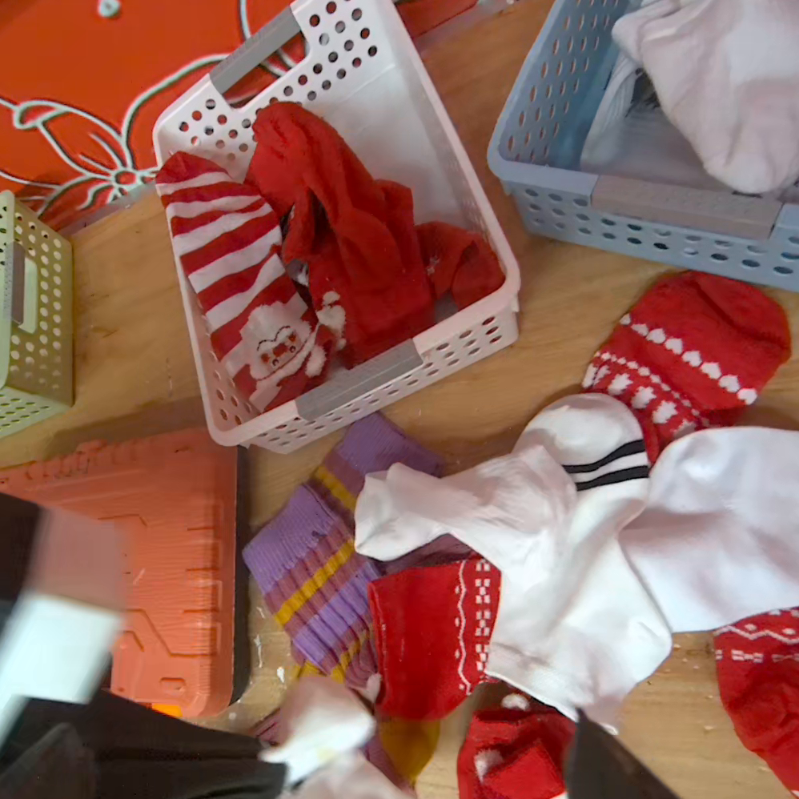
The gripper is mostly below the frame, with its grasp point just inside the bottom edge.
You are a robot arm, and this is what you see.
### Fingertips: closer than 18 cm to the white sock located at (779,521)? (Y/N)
N.

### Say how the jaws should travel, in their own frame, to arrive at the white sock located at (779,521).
21.9 cm to the right, 6.0 cm down, 15.9 cm forward.

